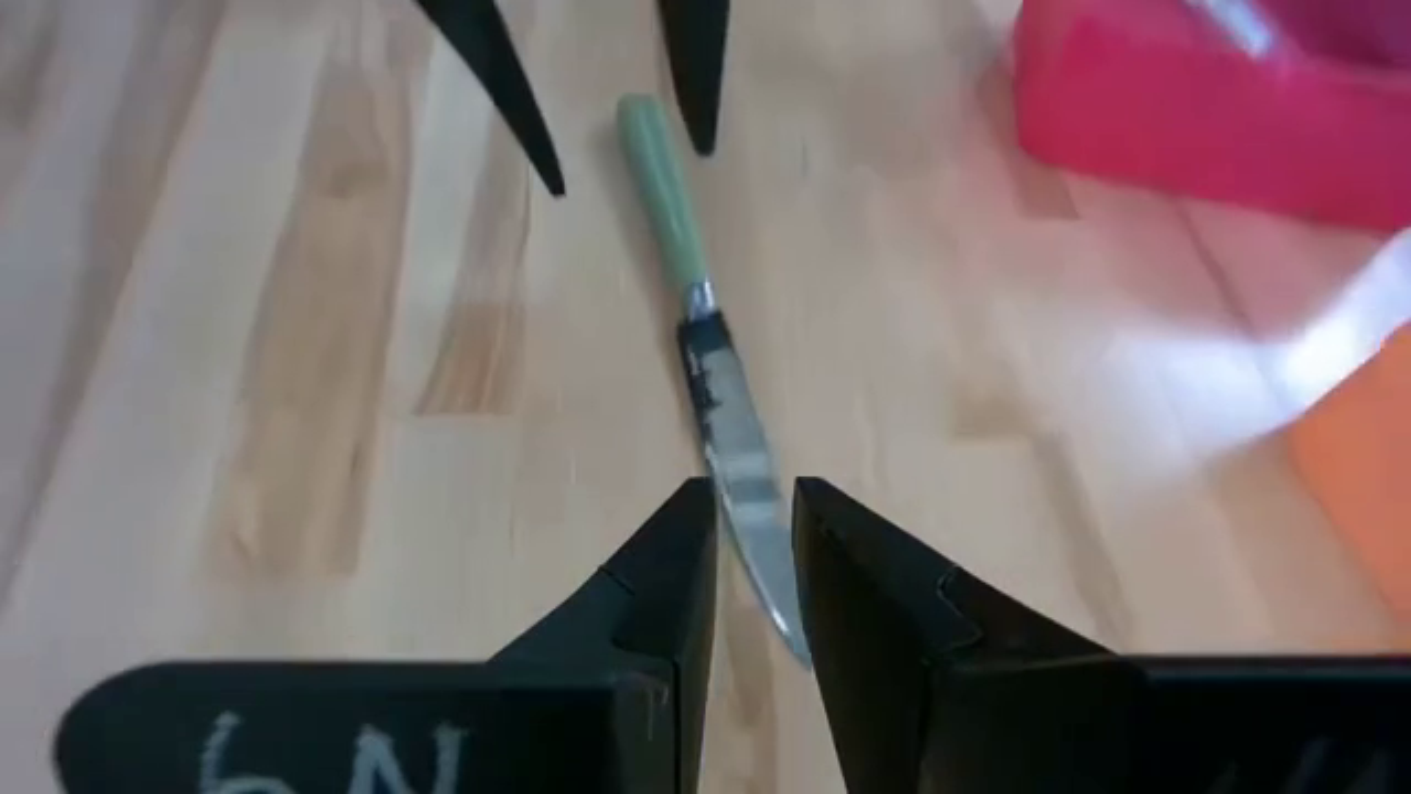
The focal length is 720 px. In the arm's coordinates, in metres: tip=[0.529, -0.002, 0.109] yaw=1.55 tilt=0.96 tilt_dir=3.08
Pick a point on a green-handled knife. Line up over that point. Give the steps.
Green-handled knife: at (728, 420)
Going straight down, the gripper lands at: (715, 672)
Offset right in the image ≈ 0.004 m
Offset up in the image ≈ 0.077 m
Image right, in the arm's axes = (cos(yaw), sin(yaw)) = (cos(1.55), sin(1.55)) = (0.021, 1.000)
Image up, in the arm's axes = (-sin(yaw), cos(yaw)) = (-1.000, 0.021)
Move = offset right · image right + offset up · image up = 0.004 · (0.021, 1.000) + 0.077 · (-1.000, 0.021) = (-0.077, 0.006) m
New position = tip + move = (0.529, -0.002) + (-0.077, 0.006) = (0.452, 0.004) m
Length of the move = √((-0.077)² + 0.006²) = 0.077 m
Lined up before the move (within 0.02 m)? 0.077 ≥ 0.02, so no
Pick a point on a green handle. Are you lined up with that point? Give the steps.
Green handle: at (644, 131)
Going straight down, the gripper lands at: (715, 672)
Offset right in the image ≈ -0.028 m
Offset up in the image ≈ 0.199 m
Image right, in the arm's axes = (cos(yaw), sin(yaw)) = (cos(1.55), sin(1.55)) = (0.021, 1.000)
Image up, in the arm's axes = (-sin(yaw), cos(yaw)) = (-1.000, 0.021)
Move = offset right · image right + offset up · image up = -0.028 · (0.021, 1.000) + 0.199 · (-1.000, 0.021) = (-0.200, -0.024) m
New position = tip + move = (0.529, -0.002) + (-0.200, -0.024) = (0.329, -0.026) m
Length of the move = √((-0.200)² + (-0.024)²) = 0.201 m
Lined up (within 0.02 m)? 0.201 ≥ 0.02, so no
